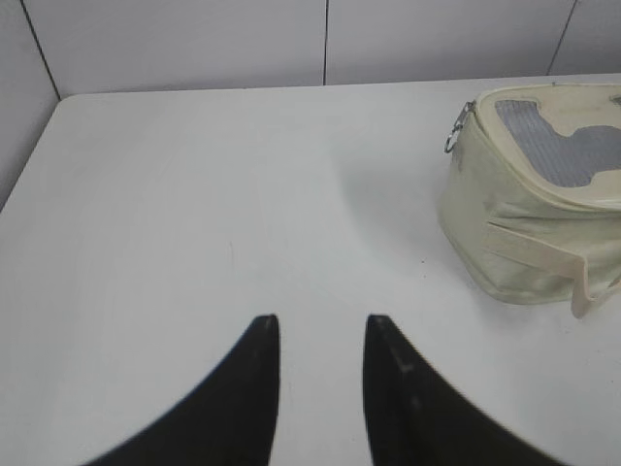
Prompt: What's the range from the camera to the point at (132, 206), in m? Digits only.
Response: 0.547

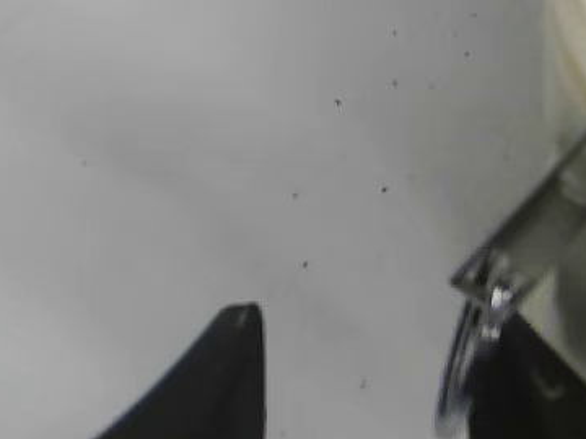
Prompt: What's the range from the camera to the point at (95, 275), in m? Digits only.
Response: 0.267

